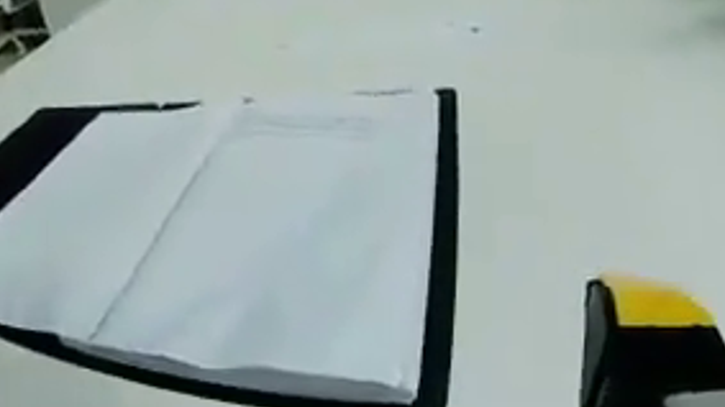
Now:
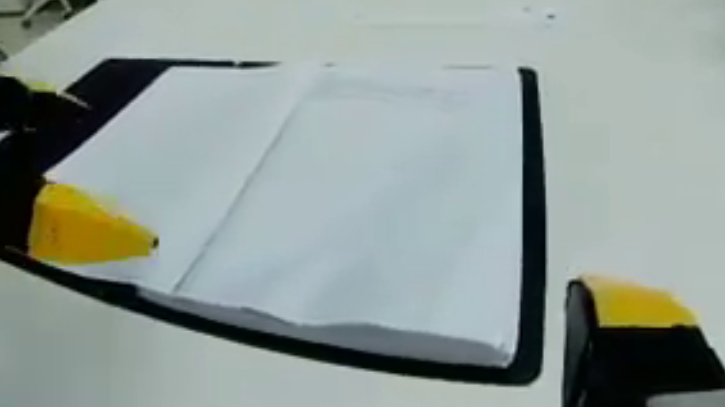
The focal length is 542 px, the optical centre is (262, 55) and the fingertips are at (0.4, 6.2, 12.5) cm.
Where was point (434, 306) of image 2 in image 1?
[333, 345]
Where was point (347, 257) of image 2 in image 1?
[255, 296]
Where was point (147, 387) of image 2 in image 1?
out of view
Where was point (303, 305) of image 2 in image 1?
[211, 348]
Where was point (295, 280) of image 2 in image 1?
[206, 323]
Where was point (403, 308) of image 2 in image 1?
[302, 348]
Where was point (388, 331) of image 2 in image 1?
[286, 373]
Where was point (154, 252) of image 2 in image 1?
[75, 300]
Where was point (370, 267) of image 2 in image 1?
[276, 306]
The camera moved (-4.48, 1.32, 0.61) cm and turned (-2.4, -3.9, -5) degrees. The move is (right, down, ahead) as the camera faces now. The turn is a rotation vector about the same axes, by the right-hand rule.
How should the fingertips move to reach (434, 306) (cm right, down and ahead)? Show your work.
Match in image 1: (333, 345)
Lens distortion: too large to triangulate
Estimated depth ≈ 24.0 cm
Right of the camera ≈ 8.5 cm
Down from the camera ≈ 12.5 cm
From the fingertips = (right, down, depth) - fingertips = (8.5, 12.5, 24.0) - (0.4, 6.2, 12.5) = (8.1, 6.3, 11.5) cm
Between the fingers? no
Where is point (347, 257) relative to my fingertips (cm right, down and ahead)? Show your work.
Match in image 1: (255, 296)
Lens distortion: too large to triangulate
Estimated depth ≈ 28.6 cm
Right of the camera ≈ 4.7 cm
Down from the camera ≈ 11.3 cm
From the fingertips = (right, down, depth) - fingertips = (4.7, 11.3, 28.6) - (0.4, 6.2, 12.5) = (4.3, 5.1, 16.1) cm
Between the fingers? no
